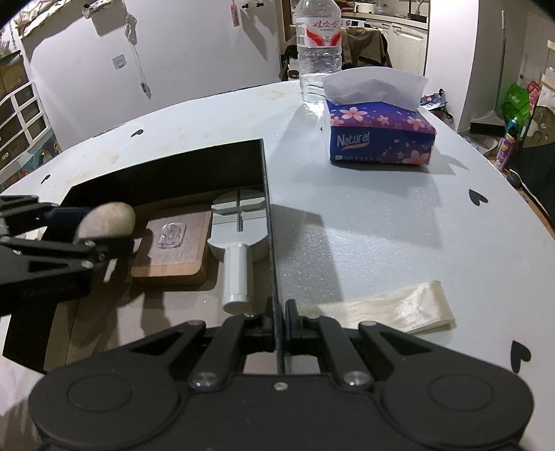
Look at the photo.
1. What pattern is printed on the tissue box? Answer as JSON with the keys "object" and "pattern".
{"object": "tissue box", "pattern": "flowers"}
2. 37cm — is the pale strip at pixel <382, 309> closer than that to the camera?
Yes.
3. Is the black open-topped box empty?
No, there are things in it.
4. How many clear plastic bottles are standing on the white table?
There is one clear plastic bottle on the white table.
